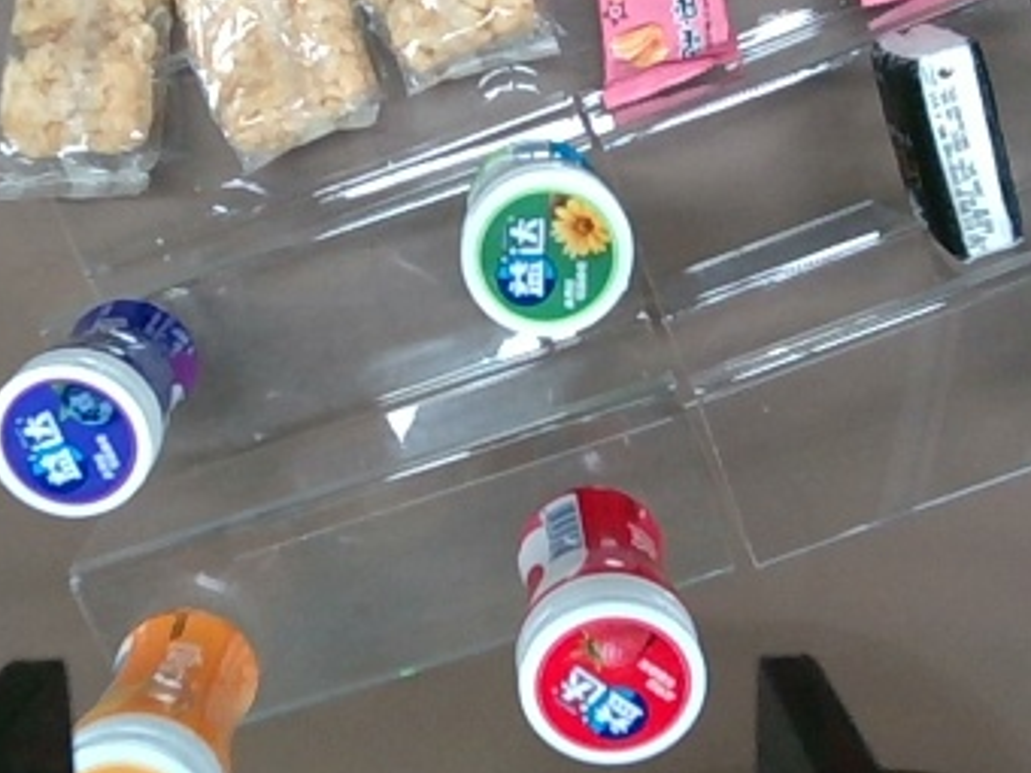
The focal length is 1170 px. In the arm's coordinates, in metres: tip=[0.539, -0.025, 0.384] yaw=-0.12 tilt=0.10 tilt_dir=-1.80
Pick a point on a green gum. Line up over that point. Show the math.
Green gum: at (547, 240)
Spot straight below the gripper: (478, 275)
Gap right in the picture ≈ 0.022 m
Gap up in the picture ≈ 0.012 m
Picture right, in the arm's axes = (cos(yaw), sin(yaw)) = (cos(-0.12), sin(-0.12)) = (0.993, -0.120)
Picture up, in the arm's axes = (-sin(yaw), cos(yaw)) = (0.120, 0.993)
Move = gap right × picture right + gap up × picture up = 0.022 × (0.993, -0.120) + 0.012 × (0.120, 0.993) = (0.023, 0.009) m
Goal = tip + move = (0.539, -0.025) + (0.023, 0.009) = (0.562, -0.016) m
Distance to move = √(0.023² + 0.009²) = 0.025 m
Already lined up (within 0.02 m)? 0.025 ≥ 0.02, so no
